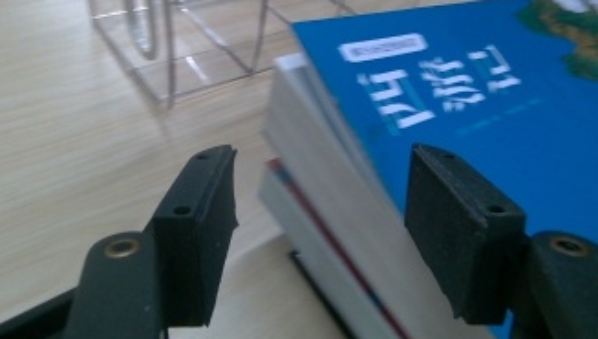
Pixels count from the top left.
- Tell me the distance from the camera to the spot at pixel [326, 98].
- about 14.1 cm
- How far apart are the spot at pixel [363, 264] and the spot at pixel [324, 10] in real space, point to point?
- about 32.0 cm
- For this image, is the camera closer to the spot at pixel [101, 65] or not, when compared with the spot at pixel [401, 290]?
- no
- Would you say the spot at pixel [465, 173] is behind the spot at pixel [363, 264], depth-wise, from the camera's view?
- no
